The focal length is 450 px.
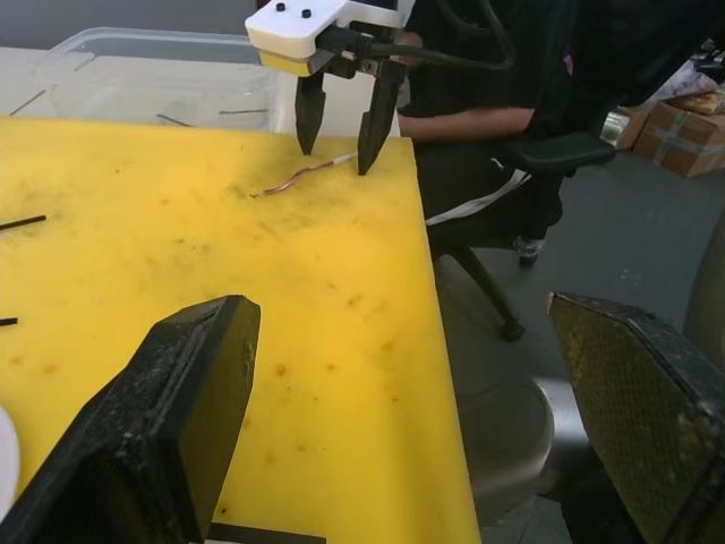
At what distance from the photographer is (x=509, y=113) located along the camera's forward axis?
2.723 feet

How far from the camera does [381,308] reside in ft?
0.725

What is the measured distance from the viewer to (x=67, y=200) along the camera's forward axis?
0.269 m

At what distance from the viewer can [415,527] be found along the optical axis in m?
0.146

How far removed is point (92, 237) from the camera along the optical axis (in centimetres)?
24.4

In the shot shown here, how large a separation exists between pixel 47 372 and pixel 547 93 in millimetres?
903

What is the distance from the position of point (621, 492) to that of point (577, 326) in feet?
0.099

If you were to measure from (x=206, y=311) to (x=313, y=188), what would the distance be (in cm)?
22.0

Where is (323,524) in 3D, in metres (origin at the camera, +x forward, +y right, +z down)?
(0.145, -0.013, 0.082)

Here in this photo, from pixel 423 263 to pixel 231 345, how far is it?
0.181 meters

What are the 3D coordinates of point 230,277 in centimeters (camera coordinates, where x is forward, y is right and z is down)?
(22.8, -6.8, 0.2)

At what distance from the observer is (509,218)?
0.891m

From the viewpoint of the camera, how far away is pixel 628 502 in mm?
72

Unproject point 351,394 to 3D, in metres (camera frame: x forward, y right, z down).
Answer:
(0.183, -0.005, 0.050)

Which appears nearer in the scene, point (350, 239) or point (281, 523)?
point (281, 523)

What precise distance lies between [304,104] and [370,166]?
0.205 feet

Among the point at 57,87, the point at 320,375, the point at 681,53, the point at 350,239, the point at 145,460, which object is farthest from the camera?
the point at 681,53

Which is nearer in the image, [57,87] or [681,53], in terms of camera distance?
[57,87]

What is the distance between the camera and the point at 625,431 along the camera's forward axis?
0.072 metres

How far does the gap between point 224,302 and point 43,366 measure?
14.7 centimetres

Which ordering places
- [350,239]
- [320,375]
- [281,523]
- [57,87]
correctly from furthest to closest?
[57,87] > [350,239] > [320,375] > [281,523]

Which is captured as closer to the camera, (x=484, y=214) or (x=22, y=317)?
(x=22, y=317)

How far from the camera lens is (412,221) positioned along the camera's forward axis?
0.898 ft
